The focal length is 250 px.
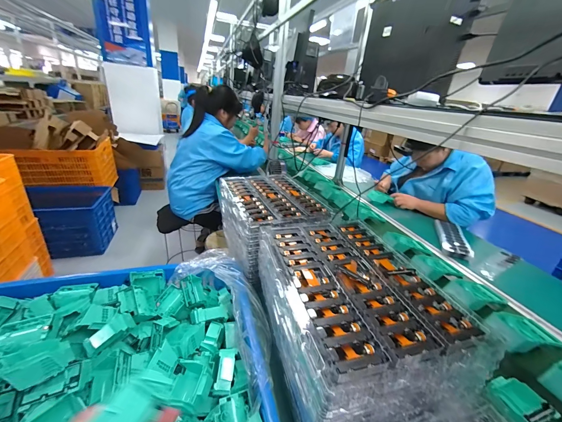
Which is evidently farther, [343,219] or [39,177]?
[39,177]

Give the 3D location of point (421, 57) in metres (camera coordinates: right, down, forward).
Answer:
(0.471, -0.514, 0.826)

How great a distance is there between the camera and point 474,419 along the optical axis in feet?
1.154

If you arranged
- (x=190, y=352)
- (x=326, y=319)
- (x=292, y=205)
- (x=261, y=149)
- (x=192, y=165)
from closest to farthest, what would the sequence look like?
(x=326, y=319)
(x=190, y=352)
(x=292, y=205)
(x=192, y=165)
(x=261, y=149)

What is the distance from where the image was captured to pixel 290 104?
4.250ft

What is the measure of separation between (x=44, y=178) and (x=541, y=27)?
2.775 m

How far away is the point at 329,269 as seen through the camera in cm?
46.7

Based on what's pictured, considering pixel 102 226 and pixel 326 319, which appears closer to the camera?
pixel 326 319

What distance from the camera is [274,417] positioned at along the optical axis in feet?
1.253

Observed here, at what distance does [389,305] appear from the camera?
1.301 feet

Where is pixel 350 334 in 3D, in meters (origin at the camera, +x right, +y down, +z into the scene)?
(0.097, 0.172, 0.343)

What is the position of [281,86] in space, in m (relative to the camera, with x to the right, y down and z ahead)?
(0.001, -0.655, 1.298)

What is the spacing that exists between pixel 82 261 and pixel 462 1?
272.7 cm

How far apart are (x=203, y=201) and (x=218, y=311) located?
107.7 centimetres

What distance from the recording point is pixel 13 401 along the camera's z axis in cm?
37.3

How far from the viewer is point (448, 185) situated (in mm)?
1281

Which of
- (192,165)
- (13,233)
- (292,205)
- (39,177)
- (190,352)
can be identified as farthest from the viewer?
(39,177)

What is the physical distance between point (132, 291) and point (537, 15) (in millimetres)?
1019

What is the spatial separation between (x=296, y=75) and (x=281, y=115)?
0.279 m

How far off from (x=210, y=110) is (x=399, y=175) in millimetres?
1247

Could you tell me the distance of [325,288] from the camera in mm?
422

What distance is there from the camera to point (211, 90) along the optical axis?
153.0cm

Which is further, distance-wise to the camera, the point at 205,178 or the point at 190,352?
the point at 205,178
